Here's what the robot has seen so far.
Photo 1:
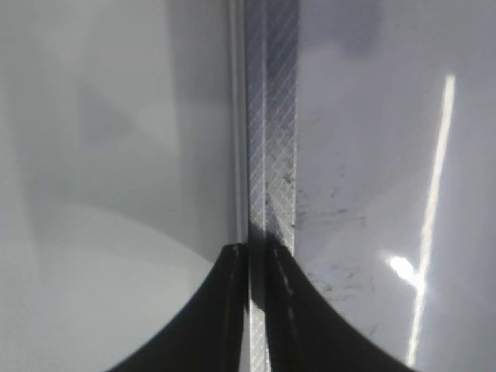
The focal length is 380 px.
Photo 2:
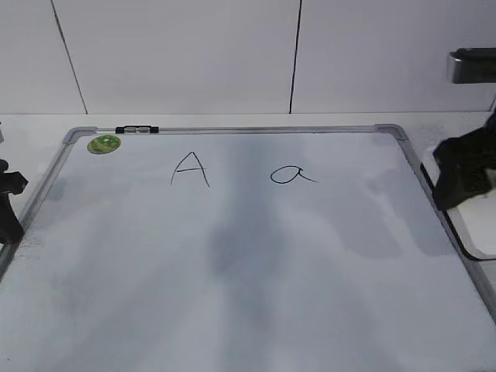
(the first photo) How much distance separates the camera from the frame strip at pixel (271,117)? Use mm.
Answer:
106
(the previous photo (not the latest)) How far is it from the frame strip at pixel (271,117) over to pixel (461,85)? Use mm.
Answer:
63
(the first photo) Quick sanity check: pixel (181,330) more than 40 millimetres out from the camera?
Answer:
Yep
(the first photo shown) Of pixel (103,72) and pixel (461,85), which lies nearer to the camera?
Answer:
pixel (103,72)
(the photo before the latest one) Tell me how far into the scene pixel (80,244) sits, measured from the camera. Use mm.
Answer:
111
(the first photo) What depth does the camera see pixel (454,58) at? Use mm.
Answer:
118
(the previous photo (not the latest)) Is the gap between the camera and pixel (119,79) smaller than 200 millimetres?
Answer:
Yep
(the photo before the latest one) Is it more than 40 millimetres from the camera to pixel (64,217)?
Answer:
Yep
